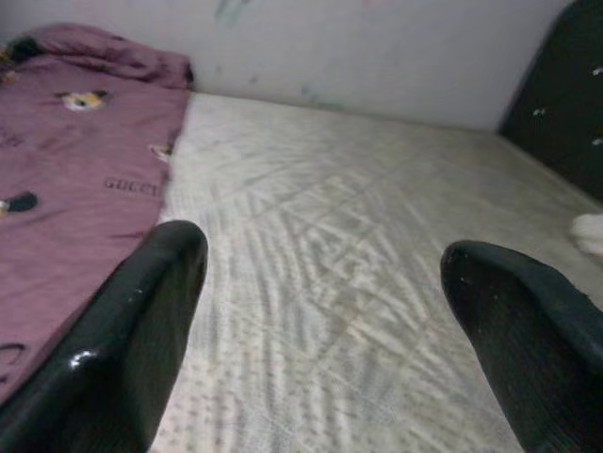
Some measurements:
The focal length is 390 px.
> Which sits further from the lens, point (473, 217) or point (222, 377)? Answer in JSON.
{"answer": "point (473, 217)"}
> From the camera, how far is point (282, 142)? (Unit: inches) Answer in JSON.
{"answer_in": 42.9}
> Does point (204, 419) fall at a range of less than 30 inches from the camera? Answer in JSON.
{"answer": true}
> what depth is point (415, 421) at
(Unit: inches) Answer in JSON.
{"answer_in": 19.0}
> I need the actual distance from point (415, 421) to point (204, 419), not the on-screen one. (Unit: inches) Answer in JSON.
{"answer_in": 10.3}
> Roughly how far is point (12, 74) from point (282, 142) in the actual scene? (Unit: inches) Answer in JSON.
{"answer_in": 29.4}
> Estimate the camera's range to point (358, 183). (Unit: inches) Answer in JSON.
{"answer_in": 38.6}
> Find the depth of point (12, 74). (Unit: inches) Answer in JSON.
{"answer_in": 40.5}
